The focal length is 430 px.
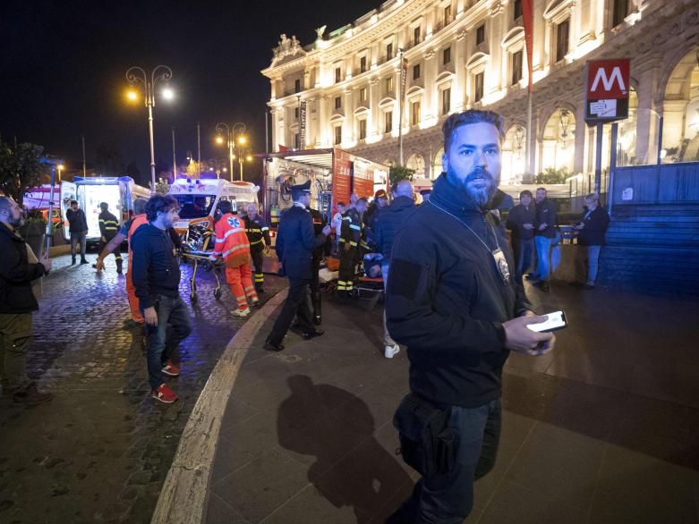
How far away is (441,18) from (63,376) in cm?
4707

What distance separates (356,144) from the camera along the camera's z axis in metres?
52.3

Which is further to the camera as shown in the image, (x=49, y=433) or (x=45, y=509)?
(x=49, y=433)

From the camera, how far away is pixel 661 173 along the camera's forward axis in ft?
31.0

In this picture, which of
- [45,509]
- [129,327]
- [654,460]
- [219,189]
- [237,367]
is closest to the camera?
[45,509]

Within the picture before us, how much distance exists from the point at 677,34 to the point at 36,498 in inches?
931

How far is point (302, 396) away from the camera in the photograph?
4.04 metres

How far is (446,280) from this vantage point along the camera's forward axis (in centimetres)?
167

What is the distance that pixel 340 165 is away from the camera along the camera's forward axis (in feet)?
42.2

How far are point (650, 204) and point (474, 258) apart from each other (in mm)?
9985

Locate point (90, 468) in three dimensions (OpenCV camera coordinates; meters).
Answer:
(-1.80, 1.43, 2.92)

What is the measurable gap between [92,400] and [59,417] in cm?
35

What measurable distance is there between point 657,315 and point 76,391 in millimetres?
7948

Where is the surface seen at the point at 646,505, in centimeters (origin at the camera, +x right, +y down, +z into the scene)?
(174, 143, 268)

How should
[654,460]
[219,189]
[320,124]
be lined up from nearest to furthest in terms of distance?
1. [654,460]
2. [219,189]
3. [320,124]

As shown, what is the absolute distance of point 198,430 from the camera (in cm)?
338

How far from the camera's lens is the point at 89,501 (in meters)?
2.60

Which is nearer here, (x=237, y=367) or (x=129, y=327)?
(x=237, y=367)

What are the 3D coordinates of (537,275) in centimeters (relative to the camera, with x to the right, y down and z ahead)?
(412, 30, 984)

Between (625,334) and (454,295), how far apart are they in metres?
5.41

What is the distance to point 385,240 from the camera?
564 centimetres

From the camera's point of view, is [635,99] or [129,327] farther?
[635,99]

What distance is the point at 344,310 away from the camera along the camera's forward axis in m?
7.52
